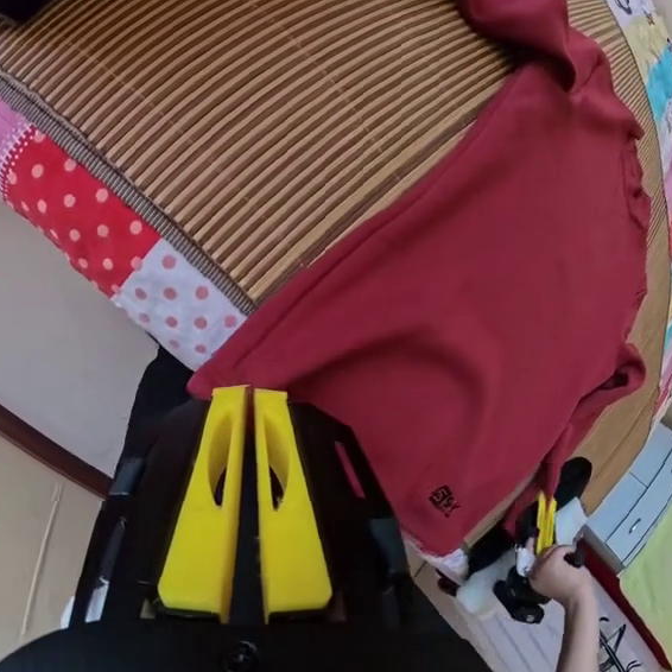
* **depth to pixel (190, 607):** 5 cm
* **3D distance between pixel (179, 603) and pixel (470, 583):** 81 cm
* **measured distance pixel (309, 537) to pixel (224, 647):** 3 cm
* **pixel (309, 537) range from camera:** 7 cm
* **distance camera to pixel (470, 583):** 60 cm
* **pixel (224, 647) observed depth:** 4 cm
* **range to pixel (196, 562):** 5 cm
